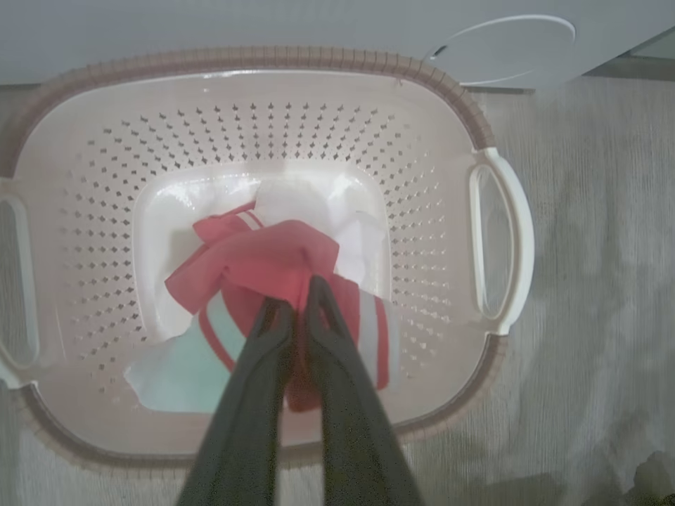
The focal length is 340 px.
Please tell me the depth of the basket at (x=255, y=57) as seen from the camera. Answer in centimetres. Leave out the unit.
Answer:
20.3
So how far away from us is the surface at (x=474, y=488) in this picture in centimetres? Leave out the unit.
Answer:
39.7
How far is the surface at (x=78, y=122) to the basket at (x=255, y=57) in centimetres? Leave out the unit.
Answer:
12.5
Work out how far the surface at (x=117, y=53) is from the surface at (x=354, y=266). Answer in centimetres. Leave out the unit.
Answer:
26.6
